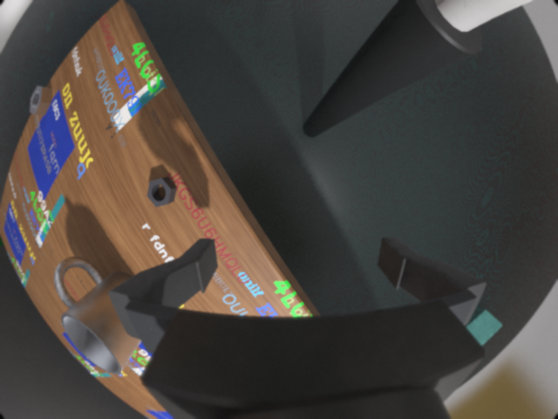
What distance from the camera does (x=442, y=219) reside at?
1.084m

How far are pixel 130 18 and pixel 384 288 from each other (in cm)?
150.8

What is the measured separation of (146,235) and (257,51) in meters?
1.094

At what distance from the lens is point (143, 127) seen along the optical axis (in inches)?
5.30

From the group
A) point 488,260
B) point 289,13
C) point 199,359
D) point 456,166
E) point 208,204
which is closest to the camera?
point 199,359

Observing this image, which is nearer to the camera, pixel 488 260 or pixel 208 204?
pixel 208 204

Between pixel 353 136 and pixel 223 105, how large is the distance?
2.172 ft

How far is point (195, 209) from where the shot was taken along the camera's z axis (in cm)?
15.0

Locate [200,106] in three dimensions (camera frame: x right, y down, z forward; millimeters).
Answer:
(-392, -515, 946)

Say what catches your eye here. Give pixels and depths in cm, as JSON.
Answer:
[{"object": "nut", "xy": [155, 191], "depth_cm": 14.2}, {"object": "mug", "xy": [96, 318], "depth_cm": 10.3}]

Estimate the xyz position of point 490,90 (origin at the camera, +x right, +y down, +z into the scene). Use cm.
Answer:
(159.3, -89.6, 85.9)

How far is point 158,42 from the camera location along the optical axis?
83.8cm

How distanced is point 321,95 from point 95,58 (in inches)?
39.22

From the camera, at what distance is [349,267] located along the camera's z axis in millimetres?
1145

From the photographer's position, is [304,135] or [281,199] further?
[281,199]

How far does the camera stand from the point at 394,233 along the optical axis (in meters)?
1.101

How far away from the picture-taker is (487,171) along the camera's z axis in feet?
3.299

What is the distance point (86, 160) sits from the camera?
139mm
